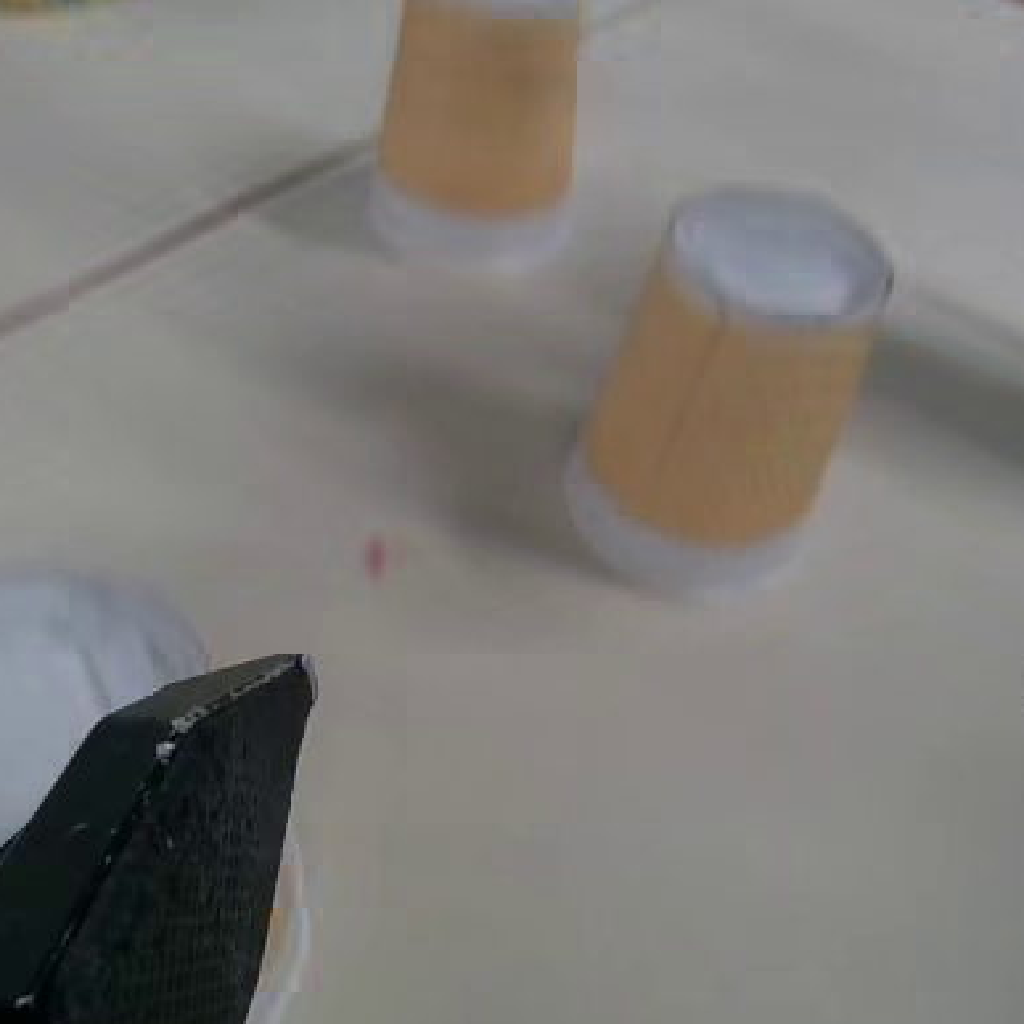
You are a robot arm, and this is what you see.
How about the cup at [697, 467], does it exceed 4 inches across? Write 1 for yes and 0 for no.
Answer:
0
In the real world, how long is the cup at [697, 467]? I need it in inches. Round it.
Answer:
4 inches
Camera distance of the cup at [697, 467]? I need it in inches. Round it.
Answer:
10 inches
